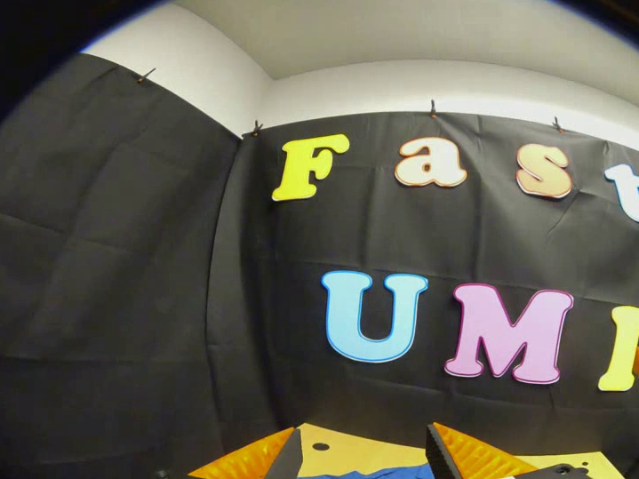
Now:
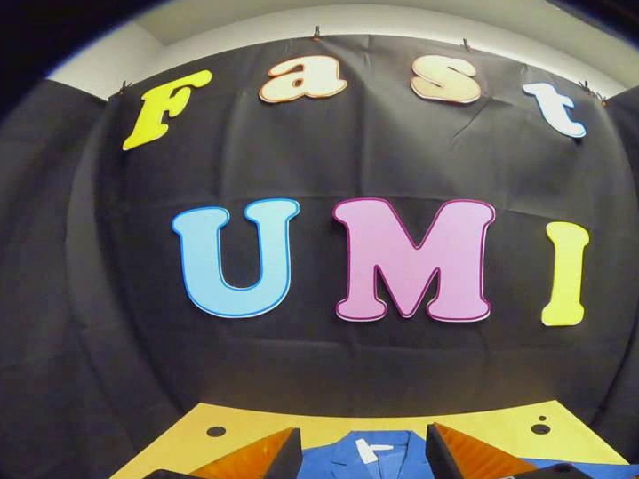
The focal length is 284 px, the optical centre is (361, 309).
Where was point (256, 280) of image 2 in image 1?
[386, 335]
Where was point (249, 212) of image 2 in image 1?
[388, 282]
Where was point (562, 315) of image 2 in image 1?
[615, 383]
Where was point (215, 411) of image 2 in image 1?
[318, 430]
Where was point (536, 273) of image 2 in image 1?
[599, 347]
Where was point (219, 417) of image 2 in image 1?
[323, 436]
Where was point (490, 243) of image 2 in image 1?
[566, 325]
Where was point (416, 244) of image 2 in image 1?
[512, 323]
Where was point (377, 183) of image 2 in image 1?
[488, 271]
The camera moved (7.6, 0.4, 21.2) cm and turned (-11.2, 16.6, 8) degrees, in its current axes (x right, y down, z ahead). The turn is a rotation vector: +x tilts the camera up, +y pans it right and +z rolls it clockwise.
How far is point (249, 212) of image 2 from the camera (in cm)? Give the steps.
In image 1: (388, 282)
Lens distortion: too large to triangulate
Depth ≈ 59.7 cm
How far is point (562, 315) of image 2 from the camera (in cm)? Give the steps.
In image 1: (615, 383)
Lens distortion: too large to triangulate
Depth ≈ 60.8 cm
